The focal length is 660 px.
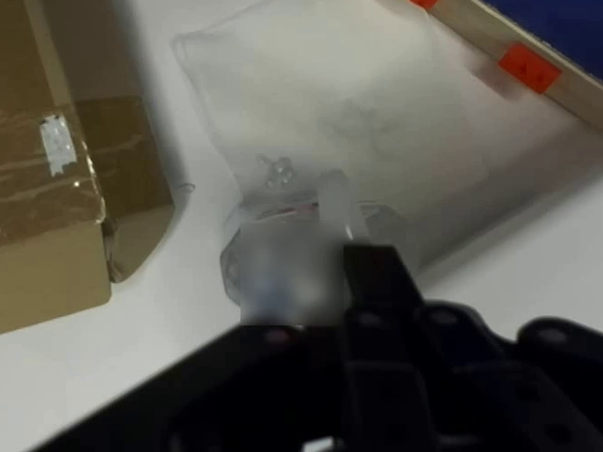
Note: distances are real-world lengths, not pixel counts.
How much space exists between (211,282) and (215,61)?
114mm

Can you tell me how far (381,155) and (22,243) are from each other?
0.596ft

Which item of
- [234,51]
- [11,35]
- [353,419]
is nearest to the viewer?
[353,419]

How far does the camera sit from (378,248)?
0.548ft

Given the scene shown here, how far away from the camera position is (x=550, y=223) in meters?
0.23

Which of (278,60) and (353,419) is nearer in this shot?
(353,419)

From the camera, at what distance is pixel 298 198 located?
34.7 centimetres

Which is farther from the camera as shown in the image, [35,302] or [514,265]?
[35,302]

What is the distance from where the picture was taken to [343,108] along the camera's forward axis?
0.34m

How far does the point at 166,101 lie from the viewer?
1.104 feet

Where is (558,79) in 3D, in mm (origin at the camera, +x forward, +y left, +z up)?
(327, -121, 70)

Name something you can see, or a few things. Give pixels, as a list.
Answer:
- bottle (285, 249)

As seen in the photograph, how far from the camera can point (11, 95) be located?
271mm

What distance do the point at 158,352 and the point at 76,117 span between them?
0.453 ft

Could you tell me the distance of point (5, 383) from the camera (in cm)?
34.4

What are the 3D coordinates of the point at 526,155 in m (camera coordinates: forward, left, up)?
(0.353, -0.115, 0.036)

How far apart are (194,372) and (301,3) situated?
0.27 m

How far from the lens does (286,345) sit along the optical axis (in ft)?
0.39
